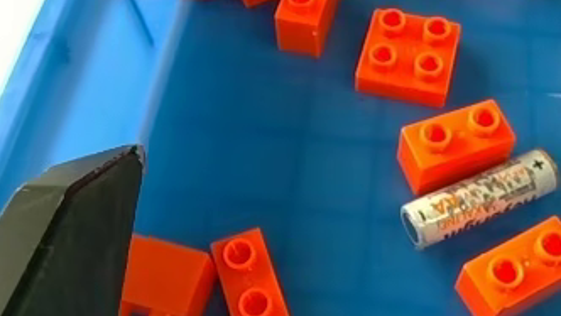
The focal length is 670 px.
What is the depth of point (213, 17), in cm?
24.5
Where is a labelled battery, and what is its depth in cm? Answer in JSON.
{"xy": [470, 201], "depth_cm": 18.9}
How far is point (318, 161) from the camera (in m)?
0.21
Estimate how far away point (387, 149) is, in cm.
21.5
